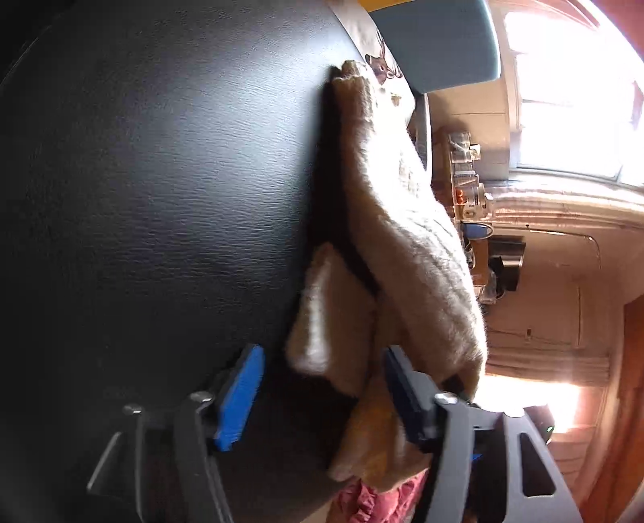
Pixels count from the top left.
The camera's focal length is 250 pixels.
- Euclidean the spot at x=302, y=425–the spot at x=166, y=341 (centimeters): 12
- distant one of the spot at x=302, y=425, the spot at x=242, y=208: spot at x=302, y=425
- the spot at x=166, y=341-the spot at x=487, y=110 closer to camera: spot at x=166, y=341
- spatial distance the spot at x=308, y=145 to the spot at x=242, y=208 (centimeters): 8
- the spot at x=163, y=249 depth value (centimeters): 9
- depth reading for the spot at x=128, y=395 (centimeters): 7
- the spot at x=308, y=145 camera range (centimeters): 16
- true distance the spot at x=163, y=249 to the spot at x=487, y=110 (centimeters): 143
